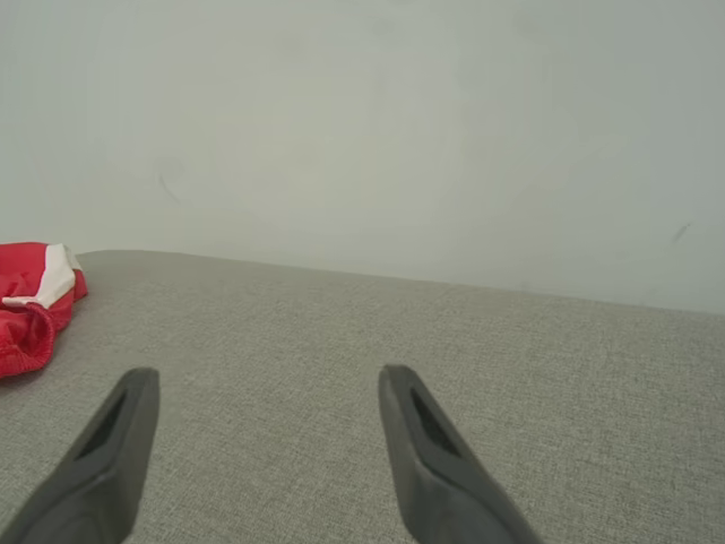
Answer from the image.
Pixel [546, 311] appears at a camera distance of 36 cm.
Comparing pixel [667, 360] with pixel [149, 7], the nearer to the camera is pixel [667, 360].
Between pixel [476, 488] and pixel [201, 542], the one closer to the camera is pixel [476, 488].
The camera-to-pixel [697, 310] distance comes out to 50 cm.
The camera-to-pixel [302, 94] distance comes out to 57 cm.
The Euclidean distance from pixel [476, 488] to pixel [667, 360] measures 26 cm.
